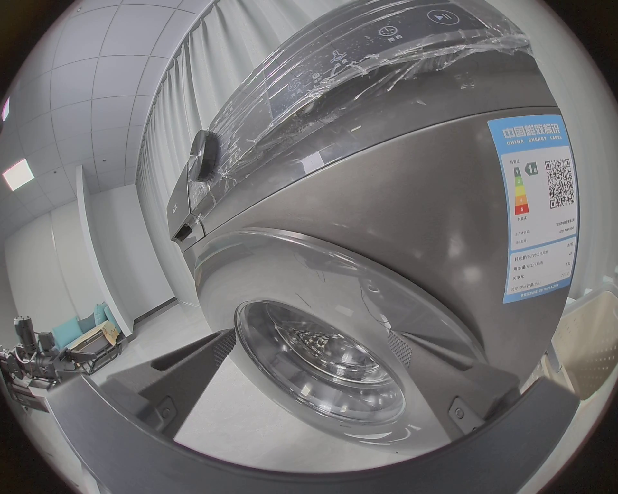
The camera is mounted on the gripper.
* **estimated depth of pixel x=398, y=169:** 76 mm
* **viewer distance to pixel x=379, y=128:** 72 mm
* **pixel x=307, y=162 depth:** 97 mm
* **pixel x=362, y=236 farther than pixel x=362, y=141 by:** 20 mm
